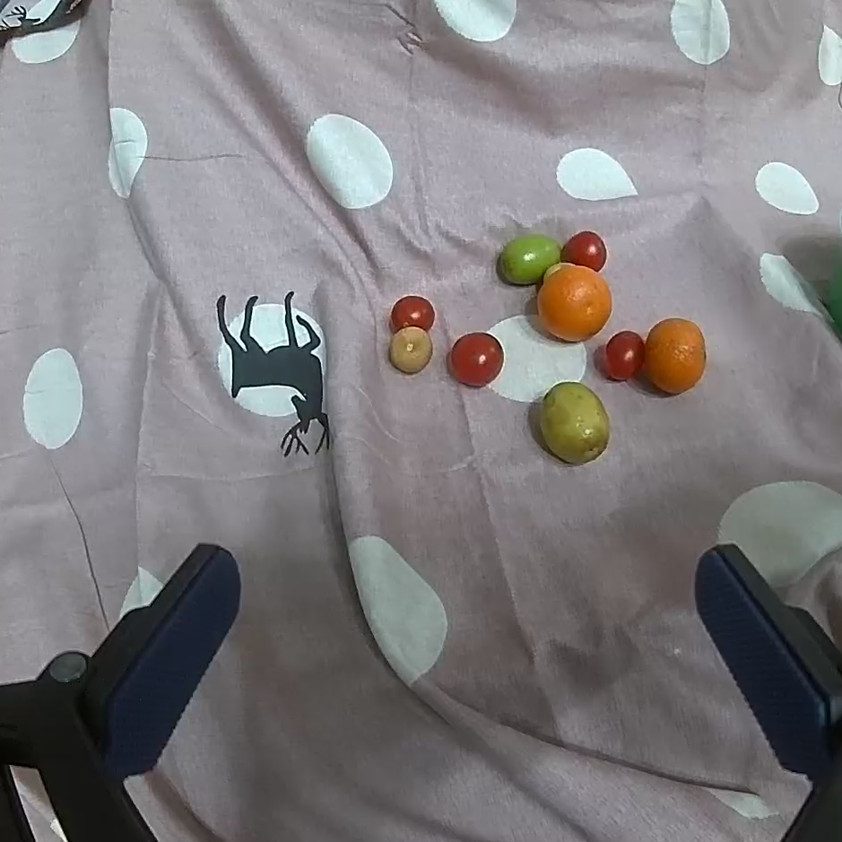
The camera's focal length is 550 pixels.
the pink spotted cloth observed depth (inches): 7
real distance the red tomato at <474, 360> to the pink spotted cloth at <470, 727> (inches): 8
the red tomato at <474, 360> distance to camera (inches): 12
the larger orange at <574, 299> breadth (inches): 2
